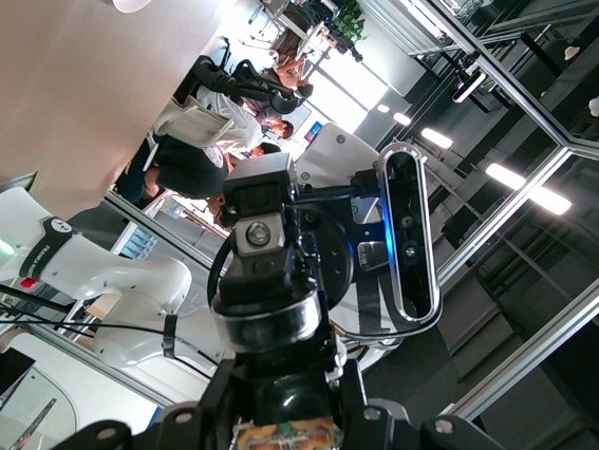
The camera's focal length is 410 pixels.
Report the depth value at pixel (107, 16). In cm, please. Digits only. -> 69.0
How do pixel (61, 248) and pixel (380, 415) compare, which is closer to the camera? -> pixel (380, 415)
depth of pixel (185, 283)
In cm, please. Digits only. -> 85.7
